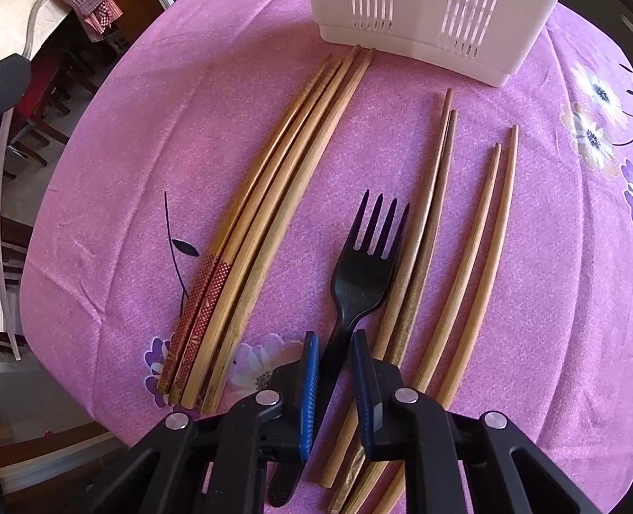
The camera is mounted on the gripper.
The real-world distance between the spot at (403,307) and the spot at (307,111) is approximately 0.12 metres.
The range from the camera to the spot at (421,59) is 0.15 metres.
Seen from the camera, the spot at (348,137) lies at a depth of 0.15 metres.
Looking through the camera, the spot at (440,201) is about 0.13 metres away.
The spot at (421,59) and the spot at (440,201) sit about 0.10 metres from each other.
